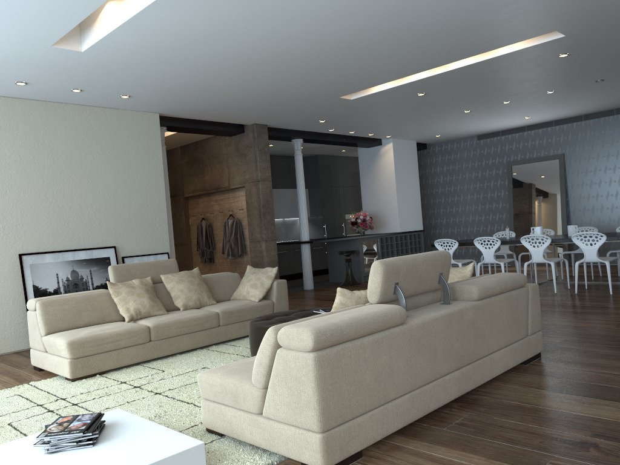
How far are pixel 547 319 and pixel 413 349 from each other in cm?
336

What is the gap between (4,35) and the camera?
14.9ft

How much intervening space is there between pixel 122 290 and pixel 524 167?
914 centimetres

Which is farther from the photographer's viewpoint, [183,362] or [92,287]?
[92,287]

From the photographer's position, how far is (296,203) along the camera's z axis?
524 inches

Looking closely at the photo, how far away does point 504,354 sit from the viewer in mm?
3774

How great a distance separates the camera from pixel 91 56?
17.1 ft

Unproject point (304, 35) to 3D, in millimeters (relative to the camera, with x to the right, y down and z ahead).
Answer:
(-55, -1871, 5097)

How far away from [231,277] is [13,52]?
3250 millimetres

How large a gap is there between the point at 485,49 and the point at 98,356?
5.08m

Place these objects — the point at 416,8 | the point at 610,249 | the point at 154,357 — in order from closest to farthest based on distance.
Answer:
the point at 416,8 < the point at 154,357 < the point at 610,249

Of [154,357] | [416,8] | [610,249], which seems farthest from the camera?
[610,249]

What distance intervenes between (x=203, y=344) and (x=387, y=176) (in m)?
7.38

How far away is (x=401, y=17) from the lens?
4.84 metres

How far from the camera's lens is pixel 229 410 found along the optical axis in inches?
116

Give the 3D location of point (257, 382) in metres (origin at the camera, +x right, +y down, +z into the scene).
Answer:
(-0.27, 0.77, 2.75)

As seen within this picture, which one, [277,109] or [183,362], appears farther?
[277,109]

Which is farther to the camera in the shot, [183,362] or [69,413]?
[183,362]

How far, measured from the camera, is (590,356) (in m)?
4.18

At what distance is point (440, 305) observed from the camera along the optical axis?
11.6 ft

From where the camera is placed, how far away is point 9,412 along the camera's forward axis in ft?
12.6

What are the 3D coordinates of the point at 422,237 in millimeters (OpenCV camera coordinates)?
(2622, 105, 12469)

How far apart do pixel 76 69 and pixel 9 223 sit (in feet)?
6.72
